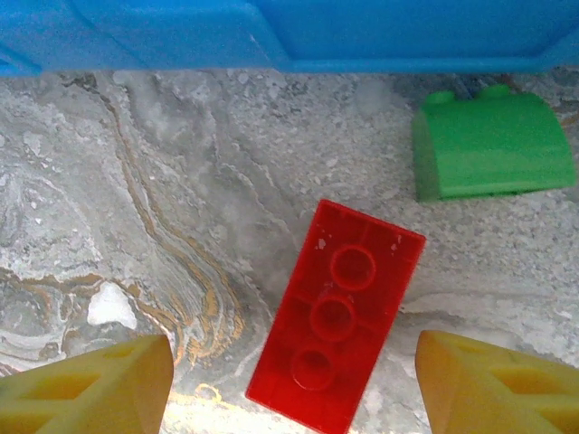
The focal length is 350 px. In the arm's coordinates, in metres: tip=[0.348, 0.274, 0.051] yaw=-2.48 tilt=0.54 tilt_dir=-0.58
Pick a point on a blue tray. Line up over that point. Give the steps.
Blue tray: pixel (47, 35)
Where the gripper would land: (301, 340)
Offset right in the picture ≈ -0.059 m
Offset up in the picture ≈ 0.082 m
Picture right, in the arm's axes = (cos(yaw), sin(yaw)) = (cos(-2.48), sin(-2.48)) = (-0.789, -0.614)
Picture up, in the arm's axes = (-sin(yaw), cos(yaw)) = (0.614, -0.789)
Move = offset right × picture right + offset up × picture up = -0.059 × (-0.789, -0.614) + 0.082 × (0.614, -0.789) = (0.097, -0.028) m
New position = tip + move = (0.348, 0.274) + (0.097, -0.028) = (0.445, 0.246) m
Distance to move = √(0.097² + (-0.028)²) = 0.101 m
Lined up to begin with (within 0.02 m)? 0.101 ≥ 0.02, so no
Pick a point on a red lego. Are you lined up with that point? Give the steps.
Red lego: pixel (356, 261)
Where the gripper would land: (301, 340)
Offset right in the picture ≈ 0.016 m
Offset up in the picture ≈ 0.023 m
Picture right, in the arm's axes = (cos(yaw), sin(yaw)) = (cos(-2.48), sin(-2.48)) = (-0.789, -0.614)
Picture up, in the arm's axes = (-sin(yaw), cos(yaw)) = (0.614, -0.789)
Move = offset right × picture right + offset up × picture up = 0.016 × (-0.789, -0.614) + 0.023 × (0.614, -0.789) = (0.001, -0.028) m
New position = tip + move = (0.348, 0.274) + (0.001, -0.028) = (0.349, 0.246) m
Distance to move = √(0.001² + (-0.028)²) = 0.028 m
Lined up (within 0.02 m)? 0.028 ≥ 0.02, so no
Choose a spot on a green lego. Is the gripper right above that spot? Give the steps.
Green lego: pixel (498, 144)
Where the gripper would land: (301, 340)
Offset right in the picture ≈ 0.053 m
Offset up in the picture ≈ 0.052 m
Picture right, in the arm's axes = (cos(yaw), sin(yaw)) = (cos(-2.48), sin(-2.48)) = (-0.789, -0.614)
Picture up, in the arm's axes = (-sin(yaw), cos(yaw)) = (0.614, -0.789)
Move = offset right × picture right + offset up × picture up = 0.053 × (-0.789, -0.614) + 0.052 × (0.614, -0.789) = (-0.010, -0.074) m
New position = tip + move = (0.348, 0.274) + (-0.010, -0.074) = (0.338, 0.200) m
Distance to move = √((-0.010)² + (-0.074)²) = 0.075 m
Lined up (within 0.02 m)? 0.075 ≥ 0.02, so no
